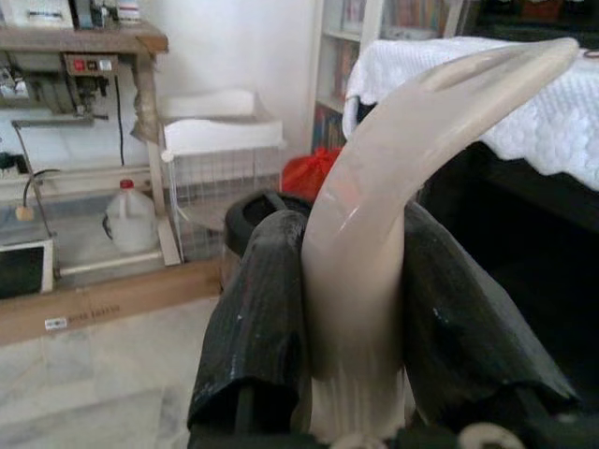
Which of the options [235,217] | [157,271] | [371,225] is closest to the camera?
[371,225]

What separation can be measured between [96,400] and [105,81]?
840 millimetres

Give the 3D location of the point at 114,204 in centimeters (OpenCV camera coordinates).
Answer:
(-58.2, -3.7, 116.7)

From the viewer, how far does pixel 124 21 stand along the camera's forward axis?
1035 millimetres

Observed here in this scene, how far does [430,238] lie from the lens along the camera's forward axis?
0.067 metres

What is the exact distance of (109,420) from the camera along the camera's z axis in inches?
30.88

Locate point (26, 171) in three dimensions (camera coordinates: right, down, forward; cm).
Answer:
(-91.8, -14.8, 124.6)

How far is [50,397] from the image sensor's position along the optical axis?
81.1cm

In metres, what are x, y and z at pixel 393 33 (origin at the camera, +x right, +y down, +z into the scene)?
(0.315, -0.618, 1.261)

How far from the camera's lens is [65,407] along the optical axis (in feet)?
2.617

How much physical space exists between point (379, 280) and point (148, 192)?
4.462 ft

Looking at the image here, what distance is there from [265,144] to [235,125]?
0.103 m

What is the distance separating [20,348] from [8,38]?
0.696 metres

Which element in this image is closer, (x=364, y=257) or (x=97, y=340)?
(x=364, y=257)

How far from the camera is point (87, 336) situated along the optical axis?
93.9cm

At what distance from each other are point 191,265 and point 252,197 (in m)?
0.344

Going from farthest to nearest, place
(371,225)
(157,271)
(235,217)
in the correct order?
(157,271)
(235,217)
(371,225)

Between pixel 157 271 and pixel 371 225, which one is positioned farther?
pixel 157 271

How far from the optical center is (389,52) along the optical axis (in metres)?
0.704

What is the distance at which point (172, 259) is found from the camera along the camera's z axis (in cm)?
112.4

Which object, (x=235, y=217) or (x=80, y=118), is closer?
(x=235, y=217)

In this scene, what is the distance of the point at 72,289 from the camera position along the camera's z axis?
941mm
